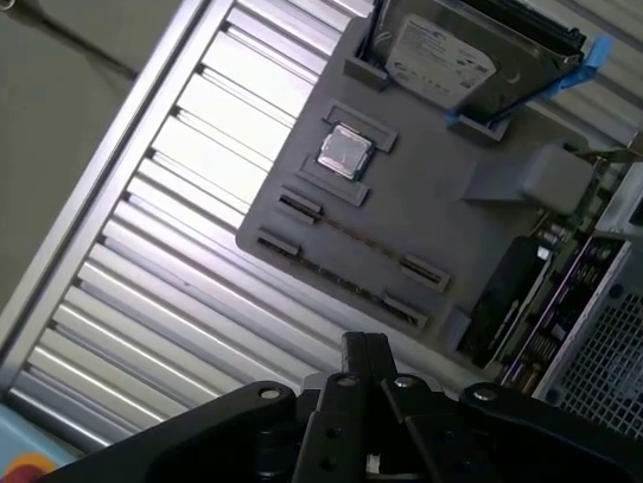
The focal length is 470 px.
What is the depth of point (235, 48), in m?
0.373
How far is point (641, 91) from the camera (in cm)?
37.8
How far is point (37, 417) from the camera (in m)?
0.373
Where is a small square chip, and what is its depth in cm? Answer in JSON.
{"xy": [345, 153], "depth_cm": 35.6}
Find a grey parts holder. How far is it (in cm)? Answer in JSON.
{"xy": [390, 240], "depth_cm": 36.7}
